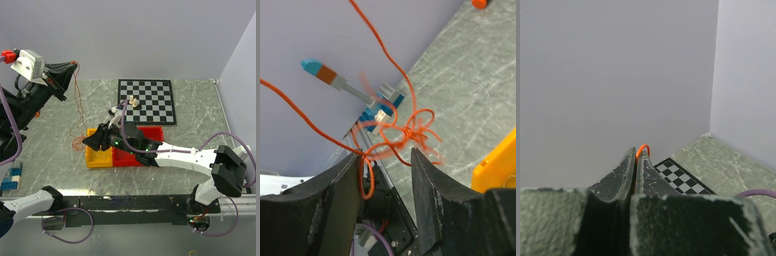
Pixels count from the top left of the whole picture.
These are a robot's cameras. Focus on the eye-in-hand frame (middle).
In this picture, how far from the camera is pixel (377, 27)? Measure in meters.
0.528 meters
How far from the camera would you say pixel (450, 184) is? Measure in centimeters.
8.3 centimeters
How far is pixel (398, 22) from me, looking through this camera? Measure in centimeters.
53.7 centimeters
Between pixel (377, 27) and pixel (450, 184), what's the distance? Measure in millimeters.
526 millimeters
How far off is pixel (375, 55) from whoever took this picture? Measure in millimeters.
562 millimeters
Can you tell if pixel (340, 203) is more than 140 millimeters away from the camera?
No
